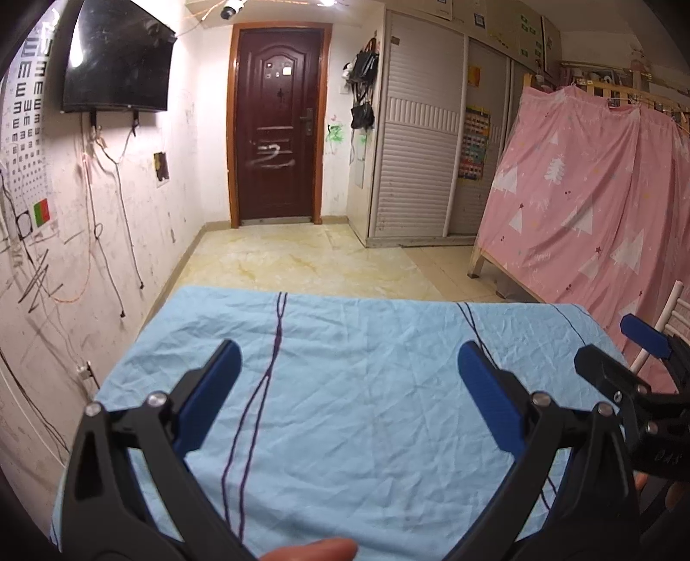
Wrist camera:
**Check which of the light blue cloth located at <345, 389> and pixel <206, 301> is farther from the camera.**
pixel <206, 301>

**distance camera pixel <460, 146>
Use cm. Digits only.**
193.2

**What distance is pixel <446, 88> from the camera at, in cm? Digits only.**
164.9

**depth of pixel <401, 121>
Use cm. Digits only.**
173.5

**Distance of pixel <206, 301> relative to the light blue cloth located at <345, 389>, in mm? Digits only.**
178

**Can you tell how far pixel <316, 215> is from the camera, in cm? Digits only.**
258.9

